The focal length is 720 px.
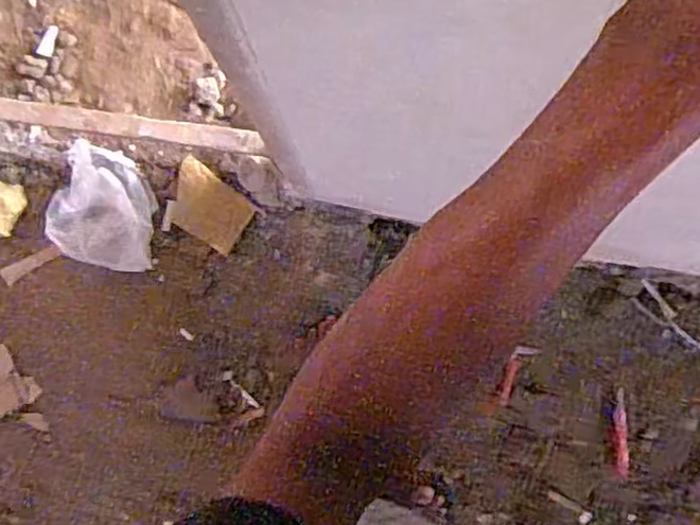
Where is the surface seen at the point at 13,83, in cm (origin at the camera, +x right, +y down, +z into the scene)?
(-68.5, -36.2, 142.4)

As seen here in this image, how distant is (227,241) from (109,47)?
0.47 m

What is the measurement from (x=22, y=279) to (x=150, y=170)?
1.114 ft

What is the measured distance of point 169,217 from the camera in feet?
4.62

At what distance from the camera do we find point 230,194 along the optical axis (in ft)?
4.57

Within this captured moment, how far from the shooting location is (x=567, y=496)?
0.39 m

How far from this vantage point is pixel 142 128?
4.092 ft

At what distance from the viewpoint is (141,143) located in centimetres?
142.8

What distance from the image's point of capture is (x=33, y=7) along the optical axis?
4.773 ft

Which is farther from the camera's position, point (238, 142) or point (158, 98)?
point (158, 98)

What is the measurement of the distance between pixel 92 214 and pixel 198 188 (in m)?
0.22

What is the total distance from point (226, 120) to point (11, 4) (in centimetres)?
49.8

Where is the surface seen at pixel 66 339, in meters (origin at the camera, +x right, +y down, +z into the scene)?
(-0.573, 0.154, 1.393)

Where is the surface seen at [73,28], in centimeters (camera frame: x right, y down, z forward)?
(-57.3, -48.1, 146.4)

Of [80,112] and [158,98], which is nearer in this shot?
[80,112]

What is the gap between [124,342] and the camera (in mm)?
1434

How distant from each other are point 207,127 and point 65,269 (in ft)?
1.39

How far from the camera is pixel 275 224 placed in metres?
1.39

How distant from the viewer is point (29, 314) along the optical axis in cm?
138.4

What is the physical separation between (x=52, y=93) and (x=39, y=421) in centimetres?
65.8
